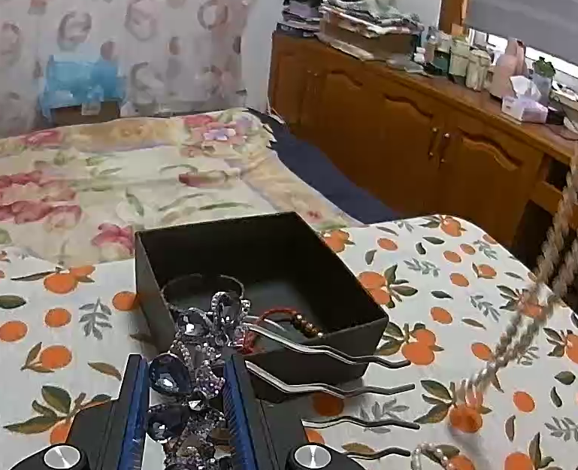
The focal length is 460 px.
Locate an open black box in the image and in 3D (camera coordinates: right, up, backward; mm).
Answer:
(301,280), at (10, -35, -357)

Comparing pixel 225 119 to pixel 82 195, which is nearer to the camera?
pixel 82 195

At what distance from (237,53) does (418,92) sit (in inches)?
37.51

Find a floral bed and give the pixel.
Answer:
(53, 186)

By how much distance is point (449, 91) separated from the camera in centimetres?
152.6

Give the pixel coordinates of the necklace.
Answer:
[549,257]

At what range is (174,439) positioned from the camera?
110 millimetres

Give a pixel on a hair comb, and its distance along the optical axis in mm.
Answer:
(189,404), 114 mm

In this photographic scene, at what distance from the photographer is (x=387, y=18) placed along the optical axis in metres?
1.680

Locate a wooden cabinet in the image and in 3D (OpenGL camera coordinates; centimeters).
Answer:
[414,119], at (46.8, 41.5, -161.0)

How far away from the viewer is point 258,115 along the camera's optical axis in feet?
5.224

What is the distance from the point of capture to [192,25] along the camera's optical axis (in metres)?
1.959

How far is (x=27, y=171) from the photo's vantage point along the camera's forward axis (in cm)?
106.3

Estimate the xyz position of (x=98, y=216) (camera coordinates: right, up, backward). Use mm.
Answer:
(-402, 42, -926)

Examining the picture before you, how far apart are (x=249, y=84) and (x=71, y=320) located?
7.167 feet

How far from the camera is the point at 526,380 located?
0.329 meters

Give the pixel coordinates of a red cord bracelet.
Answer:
(275, 318)

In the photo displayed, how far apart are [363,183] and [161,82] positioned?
3.356 feet

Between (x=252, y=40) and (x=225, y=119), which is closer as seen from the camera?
(x=225, y=119)

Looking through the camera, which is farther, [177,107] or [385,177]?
[177,107]

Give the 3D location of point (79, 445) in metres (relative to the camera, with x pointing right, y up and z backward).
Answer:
(-0.040, -0.042, -0.078)

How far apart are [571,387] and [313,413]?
240 mm

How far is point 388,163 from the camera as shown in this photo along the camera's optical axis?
1760mm
